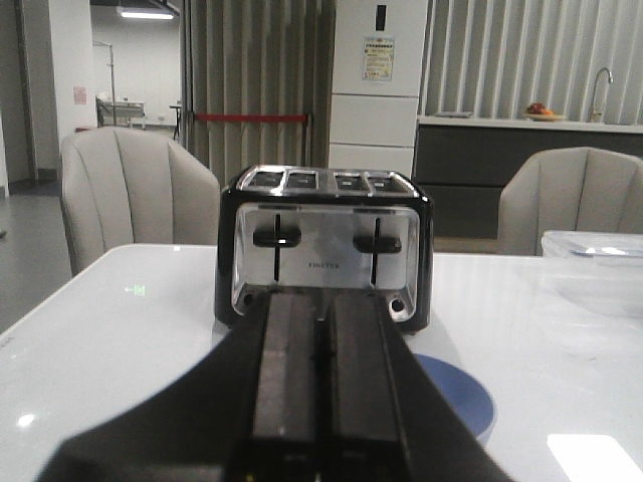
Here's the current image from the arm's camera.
[INFO] the spot at pixel (259, 344) depth estimate: 9.4 cm.
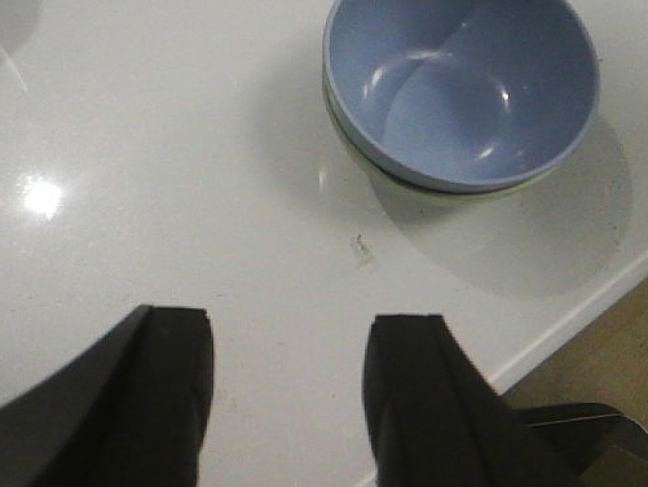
[INFO] the spot at pixel (485, 437) depth estimate: 8.4 cm.
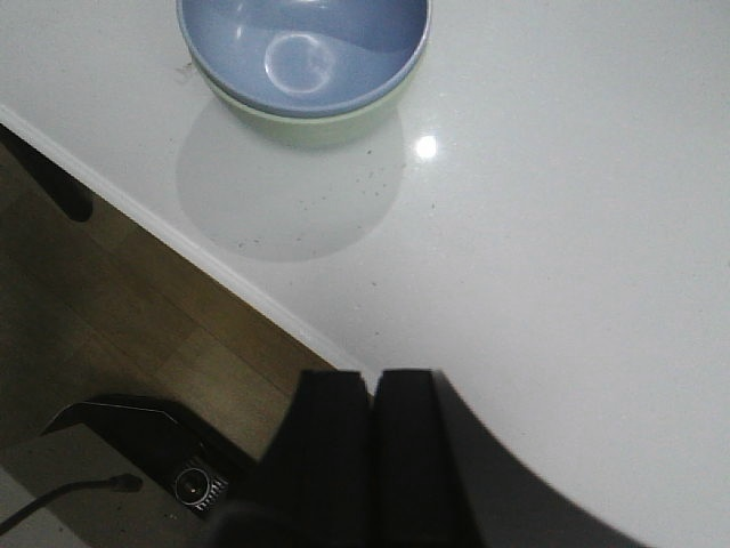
[INFO] the spot at pixel (573, 199) depth estimate: 34.7 cm.
